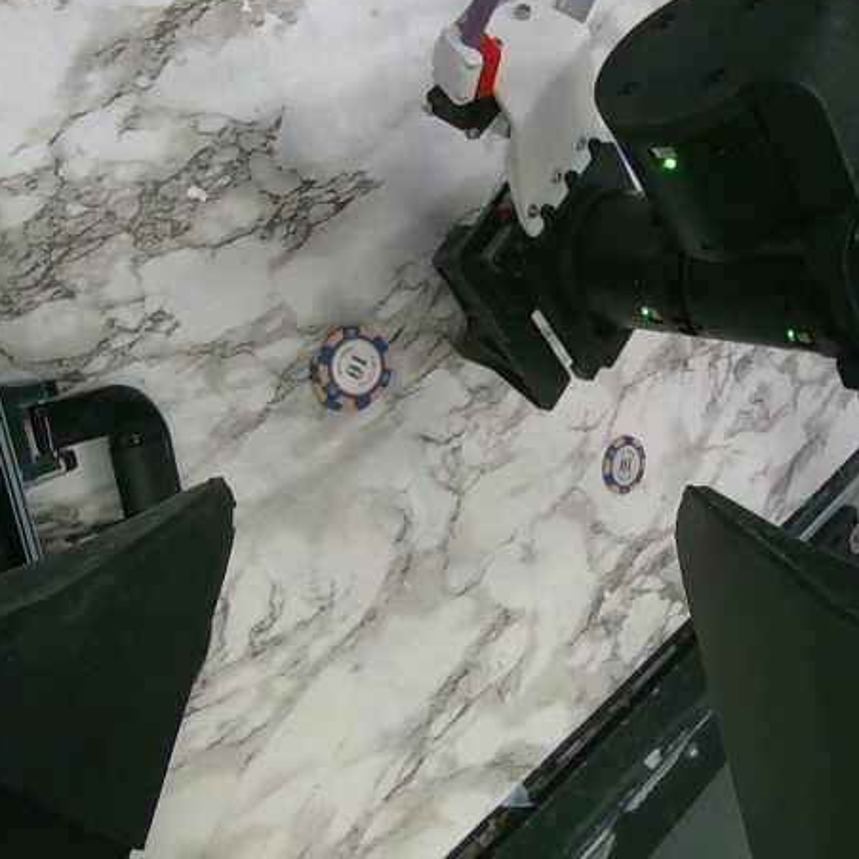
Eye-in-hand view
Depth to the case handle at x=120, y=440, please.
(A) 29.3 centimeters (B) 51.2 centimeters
A
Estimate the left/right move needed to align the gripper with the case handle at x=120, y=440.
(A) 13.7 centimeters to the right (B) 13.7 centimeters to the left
B
